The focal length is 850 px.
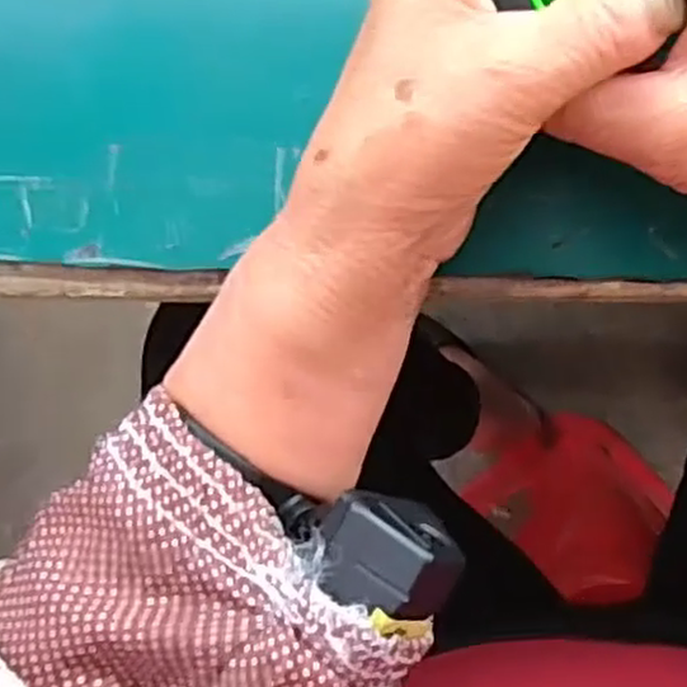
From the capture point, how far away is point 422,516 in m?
0.228

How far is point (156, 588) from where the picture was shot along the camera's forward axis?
222 millimetres

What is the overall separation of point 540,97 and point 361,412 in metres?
0.100

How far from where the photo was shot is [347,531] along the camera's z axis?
0.217m

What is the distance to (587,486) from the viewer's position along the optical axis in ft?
2.099

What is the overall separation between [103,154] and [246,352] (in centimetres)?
10.0

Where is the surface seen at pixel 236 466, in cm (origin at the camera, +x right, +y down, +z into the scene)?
(-2.5, 3.0, 22.4)

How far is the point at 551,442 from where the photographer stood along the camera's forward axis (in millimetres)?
862

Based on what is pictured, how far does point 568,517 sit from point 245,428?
406 mm

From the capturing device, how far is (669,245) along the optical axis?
0.804ft

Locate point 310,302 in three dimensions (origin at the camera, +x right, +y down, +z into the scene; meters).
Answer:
(-0.007, -0.011, 0.215)

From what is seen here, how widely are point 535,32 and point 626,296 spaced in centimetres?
9.6

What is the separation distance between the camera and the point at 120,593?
22.5cm

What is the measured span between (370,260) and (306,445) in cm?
5.4

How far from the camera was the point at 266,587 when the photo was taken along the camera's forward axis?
216 millimetres

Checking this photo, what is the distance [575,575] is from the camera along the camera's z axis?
1.612ft

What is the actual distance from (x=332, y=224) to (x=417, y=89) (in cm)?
3.9

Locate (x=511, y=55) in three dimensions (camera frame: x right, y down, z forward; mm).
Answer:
(39, -67, 189)
